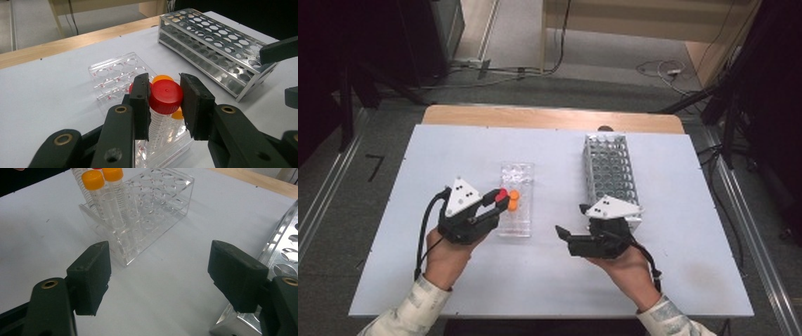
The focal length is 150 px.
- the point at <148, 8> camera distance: 2035 mm
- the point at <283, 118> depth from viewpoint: 260 mm
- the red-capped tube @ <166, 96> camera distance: 98 mm
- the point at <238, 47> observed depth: 275 mm
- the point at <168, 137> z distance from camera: 133 mm
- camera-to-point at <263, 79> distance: 300 mm
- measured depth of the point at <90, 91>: 282 mm
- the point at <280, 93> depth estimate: 303 mm
